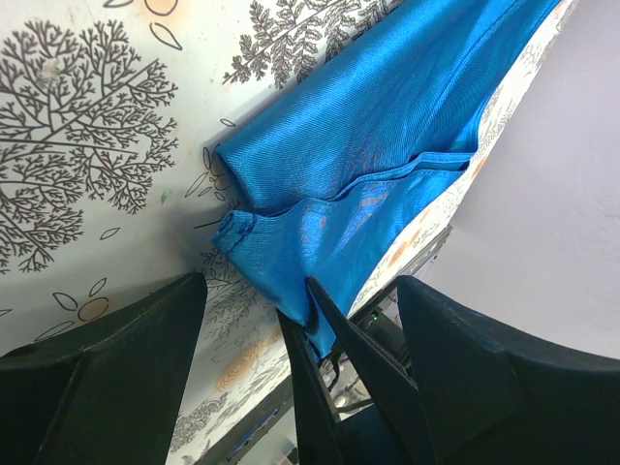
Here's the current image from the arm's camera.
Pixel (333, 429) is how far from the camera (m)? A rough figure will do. About 0.14 m from the camera.
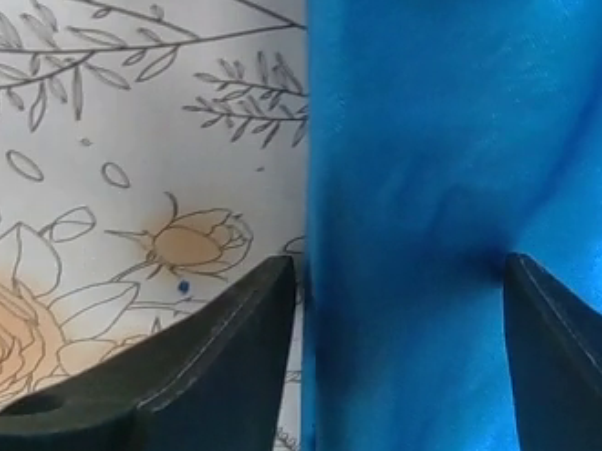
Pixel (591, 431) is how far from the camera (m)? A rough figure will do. About 0.08 m from the camera.
